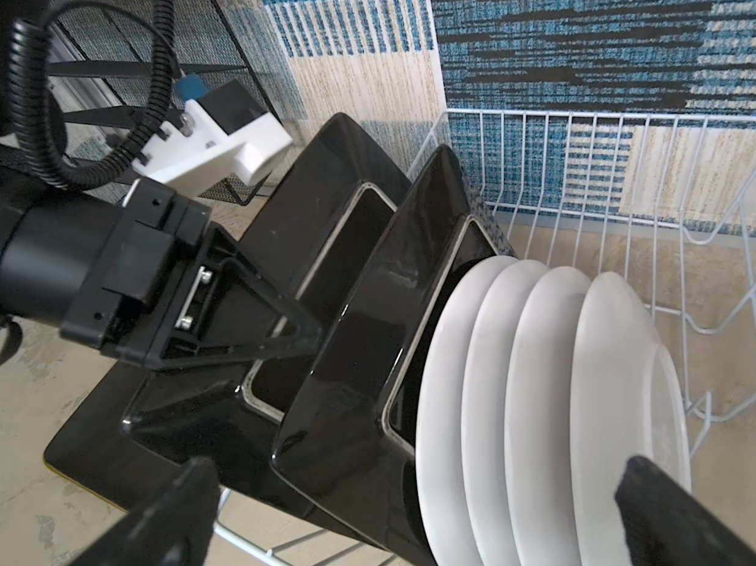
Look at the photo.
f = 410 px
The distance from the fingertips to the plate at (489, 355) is 0.13 m.
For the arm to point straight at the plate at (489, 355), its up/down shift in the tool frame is 0.06 m down.
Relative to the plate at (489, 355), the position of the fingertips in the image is lower.
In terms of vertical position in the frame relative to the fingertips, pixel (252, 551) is further down.
